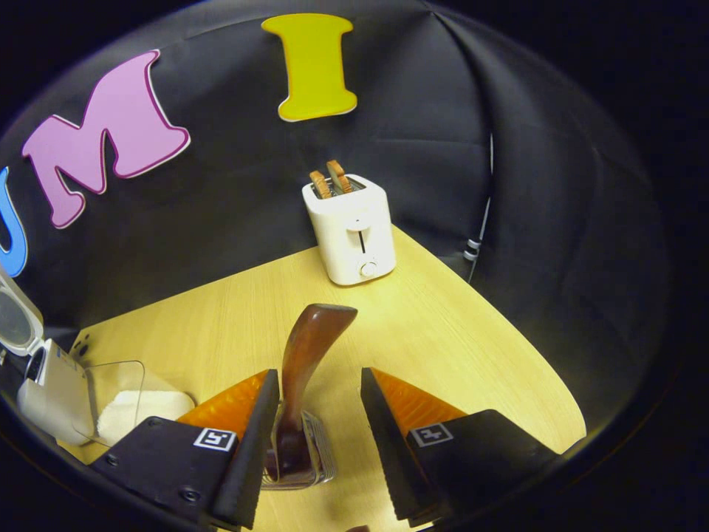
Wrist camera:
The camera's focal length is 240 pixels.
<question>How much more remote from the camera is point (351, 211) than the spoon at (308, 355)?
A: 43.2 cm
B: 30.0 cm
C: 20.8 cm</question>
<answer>C: 20.8 cm</answer>
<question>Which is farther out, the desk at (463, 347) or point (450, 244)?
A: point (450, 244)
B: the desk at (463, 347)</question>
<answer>A: point (450, 244)</answer>
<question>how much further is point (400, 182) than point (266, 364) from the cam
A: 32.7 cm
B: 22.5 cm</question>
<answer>B: 22.5 cm</answer>
